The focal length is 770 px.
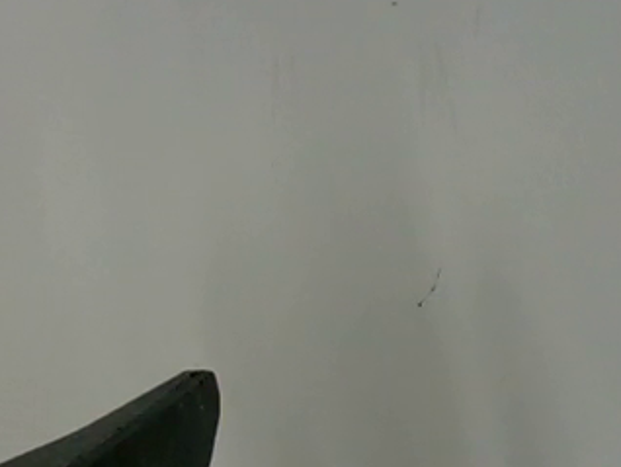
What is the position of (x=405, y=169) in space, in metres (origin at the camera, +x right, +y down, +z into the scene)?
(0.054, -0.036, 0.437)

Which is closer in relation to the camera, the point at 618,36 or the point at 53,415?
the point at 53,415

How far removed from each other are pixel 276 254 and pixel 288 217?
2.3cm

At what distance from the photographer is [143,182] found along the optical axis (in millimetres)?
444

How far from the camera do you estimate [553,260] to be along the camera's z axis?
0.408 metres

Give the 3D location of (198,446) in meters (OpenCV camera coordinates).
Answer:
(-0.020, 0.039, 0.143)

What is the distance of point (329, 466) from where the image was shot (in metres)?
0.373

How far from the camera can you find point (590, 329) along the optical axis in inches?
15.36

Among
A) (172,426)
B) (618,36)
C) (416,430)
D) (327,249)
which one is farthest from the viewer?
(618,36)

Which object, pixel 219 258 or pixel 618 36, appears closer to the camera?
pixel 219 258

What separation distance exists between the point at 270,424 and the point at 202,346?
0.179ft

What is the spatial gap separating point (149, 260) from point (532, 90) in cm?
24.1

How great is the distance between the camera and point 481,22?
47.4 centimetres

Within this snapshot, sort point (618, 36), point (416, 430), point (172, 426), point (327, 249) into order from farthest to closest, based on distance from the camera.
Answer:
point (618, 36)
point (327, 249)
point (416, 430)
point (172, 426)

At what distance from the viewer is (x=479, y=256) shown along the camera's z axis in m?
0.412

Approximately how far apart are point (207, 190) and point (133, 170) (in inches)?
1.69

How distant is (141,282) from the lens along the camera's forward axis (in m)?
0.421

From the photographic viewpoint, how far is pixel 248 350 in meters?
0.401

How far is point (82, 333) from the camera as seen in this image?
411 millimetres

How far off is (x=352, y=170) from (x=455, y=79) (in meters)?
0.088

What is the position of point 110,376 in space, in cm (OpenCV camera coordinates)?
(-9.9, 7.2, 40.1)

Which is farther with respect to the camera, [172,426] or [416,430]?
[416,430]

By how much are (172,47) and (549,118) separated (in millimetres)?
227
